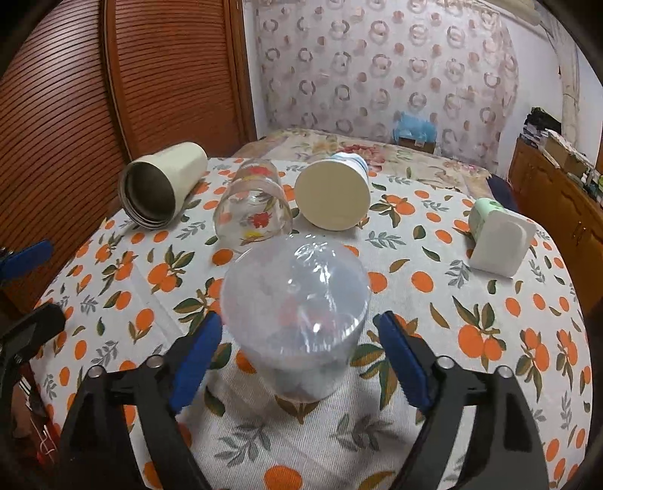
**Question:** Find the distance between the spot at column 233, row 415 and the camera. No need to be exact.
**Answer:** 111 millimeters

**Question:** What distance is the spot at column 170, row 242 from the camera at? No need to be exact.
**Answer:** 232 millimeters

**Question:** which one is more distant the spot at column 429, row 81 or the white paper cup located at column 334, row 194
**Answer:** The spot at column 429, row 81

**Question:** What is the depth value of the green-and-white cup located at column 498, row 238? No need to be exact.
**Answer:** 152 millimeters

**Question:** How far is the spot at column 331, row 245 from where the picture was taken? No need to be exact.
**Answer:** 92 millimeters

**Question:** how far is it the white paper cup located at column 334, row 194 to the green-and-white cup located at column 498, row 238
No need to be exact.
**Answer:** 160 millimeters

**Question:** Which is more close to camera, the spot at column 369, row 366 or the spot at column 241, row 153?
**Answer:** The spot at column 369, row 366

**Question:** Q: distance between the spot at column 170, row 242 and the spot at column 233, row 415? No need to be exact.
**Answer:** 195 millimeters

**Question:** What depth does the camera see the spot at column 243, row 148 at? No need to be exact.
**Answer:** 1058 millimeters

